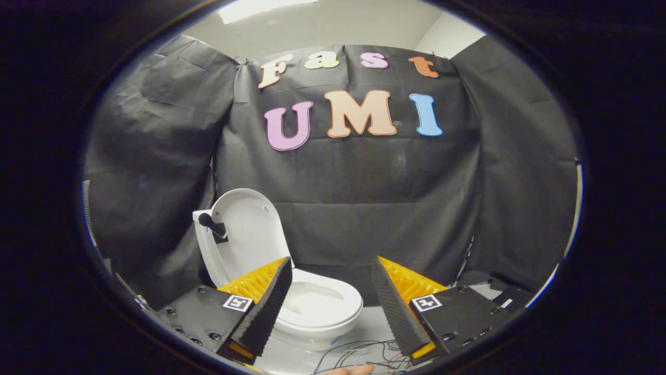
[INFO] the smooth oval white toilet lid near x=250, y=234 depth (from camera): 58.9 cm.
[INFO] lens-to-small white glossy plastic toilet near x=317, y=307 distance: 49.0 cm.
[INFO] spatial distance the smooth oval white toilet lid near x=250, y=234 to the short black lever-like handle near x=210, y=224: 20.6 cm.
